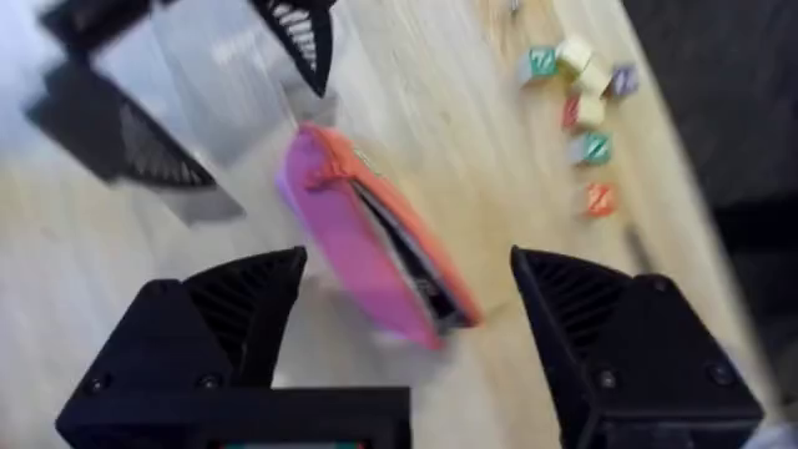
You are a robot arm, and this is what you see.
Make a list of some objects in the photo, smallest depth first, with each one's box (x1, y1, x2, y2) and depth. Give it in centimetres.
1. pink zipper pouch: [277, 126, 479, 349]; 37.3 cm
2. red block: [586, 182, 616, 217]; 47.1 cm
3. yellow wooden block: [562, 94, 606, 130]; 48.0 cm
4. yellow wooden block: [556, 36, 594, 75]; 48.6 cm
5. yellow wooden block: [575, 56, 612, 96]; 48.9 cm
6. purple block: [611, 64, 640, 97]; 49.6 cm

